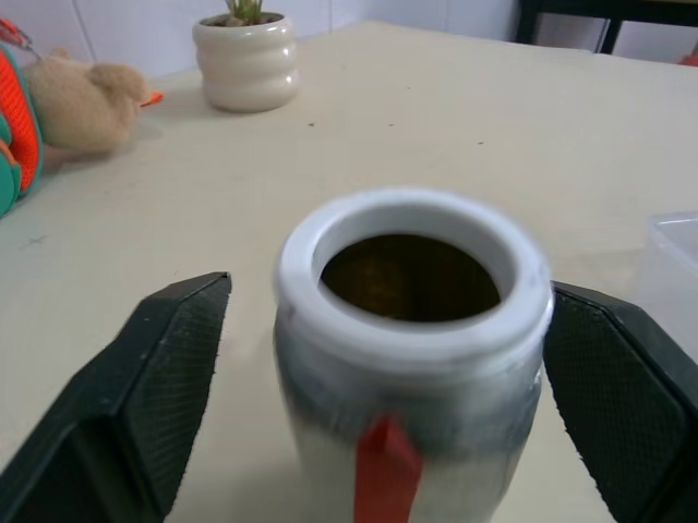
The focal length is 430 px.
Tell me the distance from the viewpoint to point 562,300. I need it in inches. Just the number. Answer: 3.1
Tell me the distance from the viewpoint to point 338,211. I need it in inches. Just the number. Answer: 3.3
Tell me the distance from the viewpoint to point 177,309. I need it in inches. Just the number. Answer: 2.8
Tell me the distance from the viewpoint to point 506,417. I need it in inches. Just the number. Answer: 2.7
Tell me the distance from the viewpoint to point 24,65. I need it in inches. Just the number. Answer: 12.4
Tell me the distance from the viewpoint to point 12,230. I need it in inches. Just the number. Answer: 11.0
